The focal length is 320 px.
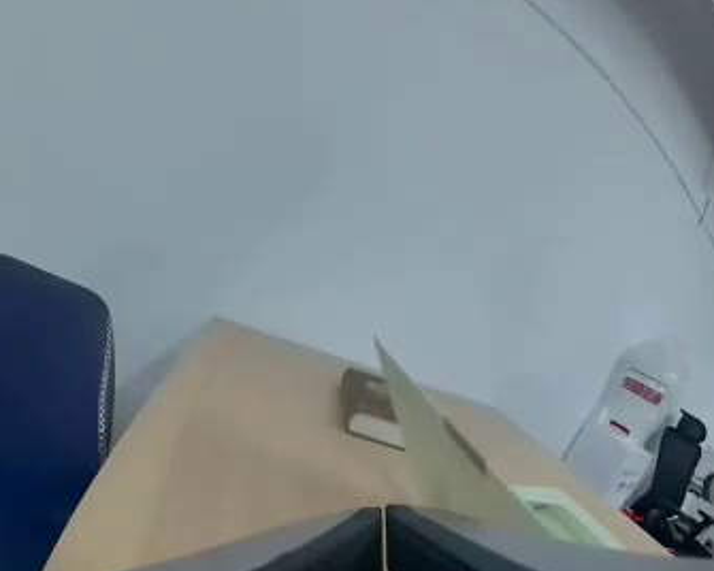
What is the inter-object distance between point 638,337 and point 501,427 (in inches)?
40.54

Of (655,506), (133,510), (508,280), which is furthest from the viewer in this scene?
(655,506)

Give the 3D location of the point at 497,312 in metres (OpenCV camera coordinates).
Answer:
(0.469, 0.080, 1.014)

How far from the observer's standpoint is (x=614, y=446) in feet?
3.386

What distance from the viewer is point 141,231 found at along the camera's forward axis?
2.425 feet

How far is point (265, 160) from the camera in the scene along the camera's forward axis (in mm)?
795

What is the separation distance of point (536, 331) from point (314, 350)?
31.37 inches

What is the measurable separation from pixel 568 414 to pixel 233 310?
140.6 cm

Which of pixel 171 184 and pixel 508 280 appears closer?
pixel 171 184

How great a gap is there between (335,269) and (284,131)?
0.382 m

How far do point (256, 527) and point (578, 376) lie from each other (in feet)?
4.601

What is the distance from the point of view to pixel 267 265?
2.721 feet

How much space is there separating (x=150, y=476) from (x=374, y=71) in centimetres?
99.1

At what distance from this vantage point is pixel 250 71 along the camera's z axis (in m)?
0.752

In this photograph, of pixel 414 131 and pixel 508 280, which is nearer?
pixel 414 131

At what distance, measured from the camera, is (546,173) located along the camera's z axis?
0.990 meters

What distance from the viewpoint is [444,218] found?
0.928 m

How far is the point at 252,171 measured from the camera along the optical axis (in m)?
0.790

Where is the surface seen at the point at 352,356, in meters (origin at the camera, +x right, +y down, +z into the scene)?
(-0.013, 0.208, 0.918)

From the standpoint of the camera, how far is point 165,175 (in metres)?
0.738

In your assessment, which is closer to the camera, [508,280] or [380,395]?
[380,395]

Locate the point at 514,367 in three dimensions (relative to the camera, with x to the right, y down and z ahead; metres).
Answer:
(0.577, 0.287, 1.063)

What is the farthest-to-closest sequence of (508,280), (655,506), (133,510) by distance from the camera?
1. (655,506)
2. (508,280)
3. (133,510)
